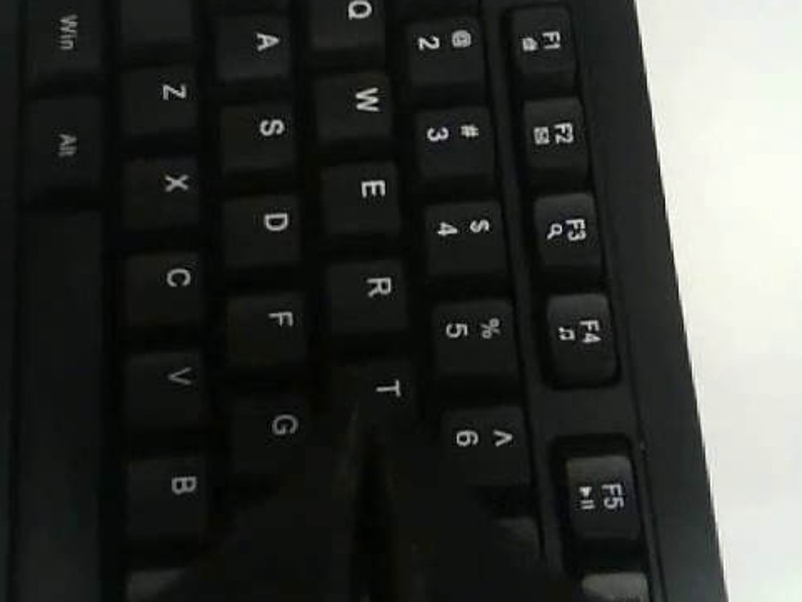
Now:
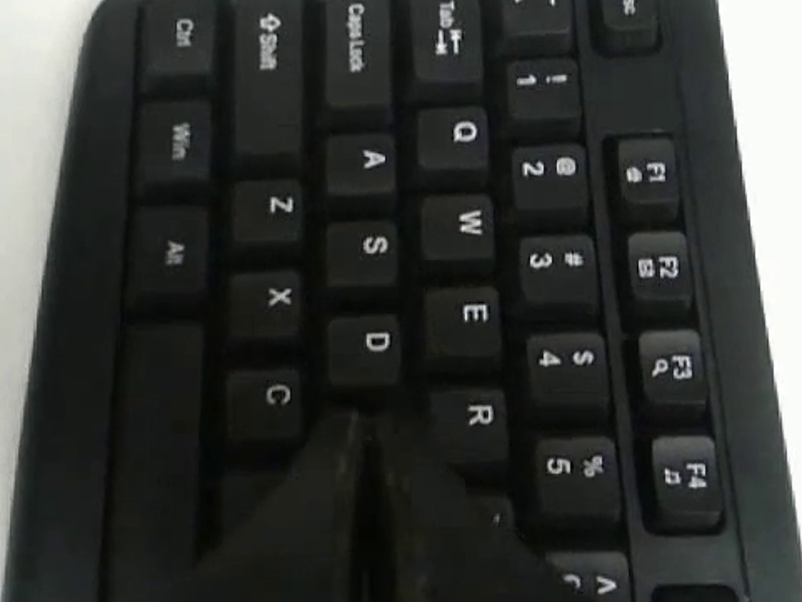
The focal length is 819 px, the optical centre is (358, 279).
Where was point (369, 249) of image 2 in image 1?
[265, 131]
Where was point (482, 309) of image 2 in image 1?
[380, 184]
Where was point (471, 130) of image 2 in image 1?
[365, 8]
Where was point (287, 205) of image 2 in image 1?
[180, 92]
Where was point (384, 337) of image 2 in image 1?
[282, 217]
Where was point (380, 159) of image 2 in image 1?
[274, 41]
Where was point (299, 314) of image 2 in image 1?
[196, 199]
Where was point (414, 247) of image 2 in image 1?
[310, 128]
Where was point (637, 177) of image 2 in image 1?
[533, 46]
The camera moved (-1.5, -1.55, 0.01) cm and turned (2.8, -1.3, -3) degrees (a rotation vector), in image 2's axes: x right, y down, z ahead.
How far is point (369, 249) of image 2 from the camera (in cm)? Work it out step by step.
Match in image 1: (265, 131)
Lens distortion: small
Corrected for the turn = (265, 131) rotated by (-2.8, 1.3, 3) degrees = (291, 168)
Shift in y = 168 − 249 = -81 px
Pixels from centre = 168 − 279 = -111 px
Depth = (focal length × move down − pixels from centre × move ahead) / shift = (819 × (-1.55) − (-111) × 0.01) / (-81) = (-1269.45 − (-1.11)) / (-81) = -1268.34 / (-81) = 15.7 cm
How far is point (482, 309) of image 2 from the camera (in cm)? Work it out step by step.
Match in image 1: (380, 184)
Lens distortion: small
Corrected for the turn = (380, 184) rotated by (-2.8, 1.3, 3) degrees = (402, 226)
Shift in y = 226 − 309 = -83 px
Pixels from centre = 226 − 279 = -53 px
Depth = (focal length × move down − pixels from centre × move ahead) / shift = (819 × (-1.55) − (-53) × 0.01) / (-83) = (-1269.45 − (-0.53)) / (-83) = -1268.92 / (-83) = 15.3 cm
